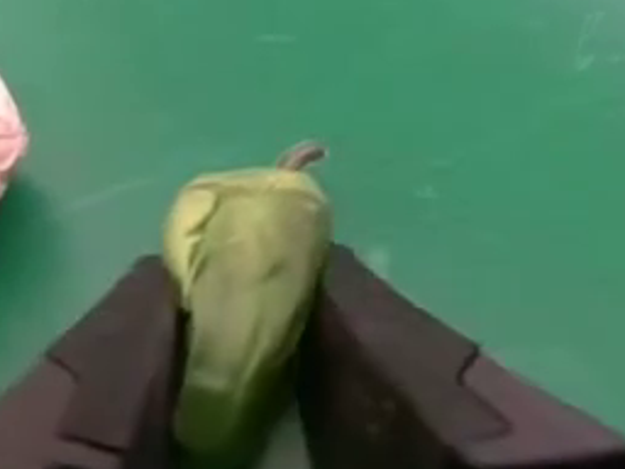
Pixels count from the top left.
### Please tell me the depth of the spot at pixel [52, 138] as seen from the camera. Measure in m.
around 0.129 meters

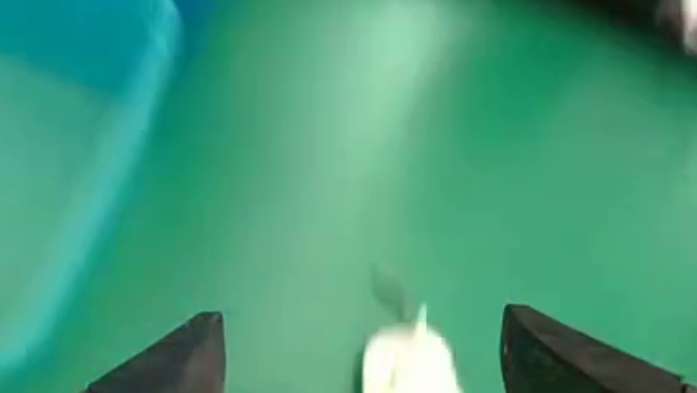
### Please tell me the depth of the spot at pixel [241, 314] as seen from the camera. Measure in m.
around 0.212 meters

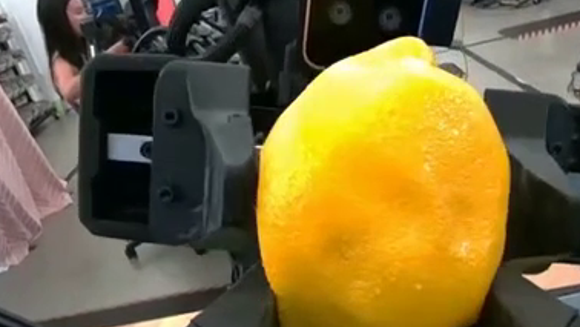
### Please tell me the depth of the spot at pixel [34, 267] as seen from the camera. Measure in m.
around 2.726 meters

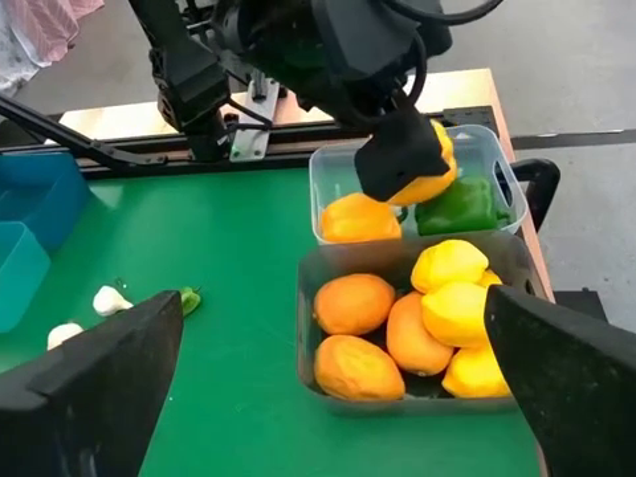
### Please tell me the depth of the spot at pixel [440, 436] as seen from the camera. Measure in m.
around 0.376 meters

